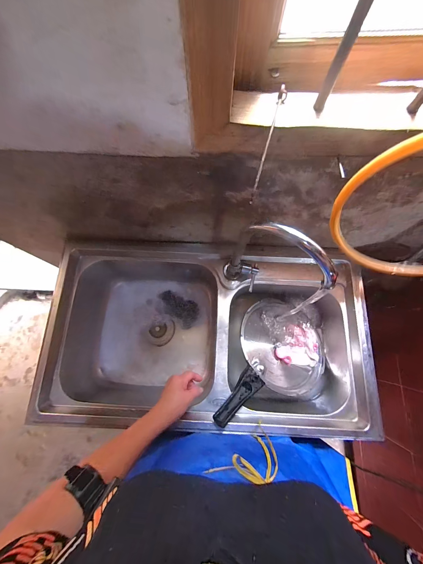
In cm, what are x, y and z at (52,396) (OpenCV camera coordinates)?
(-37.5, 27.0, 51.8)

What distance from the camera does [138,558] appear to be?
0.23m

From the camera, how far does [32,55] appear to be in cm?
21.0

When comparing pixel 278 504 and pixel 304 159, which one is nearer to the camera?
pixel 278 504

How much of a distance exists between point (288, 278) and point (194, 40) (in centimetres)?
50.2

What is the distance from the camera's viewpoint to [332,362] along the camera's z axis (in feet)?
2.03

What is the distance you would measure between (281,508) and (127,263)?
0.69 meters

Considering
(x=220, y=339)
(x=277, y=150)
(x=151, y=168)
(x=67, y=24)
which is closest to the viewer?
(x=67, y=24)

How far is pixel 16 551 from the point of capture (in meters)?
0.22

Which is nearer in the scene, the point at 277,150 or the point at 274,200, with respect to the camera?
the point at 277,150

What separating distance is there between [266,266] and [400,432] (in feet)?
2.55

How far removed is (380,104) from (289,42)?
0.14m

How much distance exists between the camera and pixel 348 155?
12.10 inches

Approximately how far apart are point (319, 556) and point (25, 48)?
56.6cm

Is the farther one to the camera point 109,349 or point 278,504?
point 109,349

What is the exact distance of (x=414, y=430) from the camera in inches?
28.10

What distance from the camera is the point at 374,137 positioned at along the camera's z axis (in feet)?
0.94

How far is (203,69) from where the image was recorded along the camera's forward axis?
0.22 m

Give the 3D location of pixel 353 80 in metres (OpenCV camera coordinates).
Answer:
(0.201, -0.284, 0.311)

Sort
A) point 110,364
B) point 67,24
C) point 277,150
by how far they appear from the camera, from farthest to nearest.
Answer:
point 110,364 > point 277,150 > point 67,24

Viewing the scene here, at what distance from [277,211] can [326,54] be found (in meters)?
0.23

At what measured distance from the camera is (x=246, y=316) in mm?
634

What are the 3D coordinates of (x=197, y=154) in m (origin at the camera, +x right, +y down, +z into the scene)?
(-0.020, -0.187, 0.322)
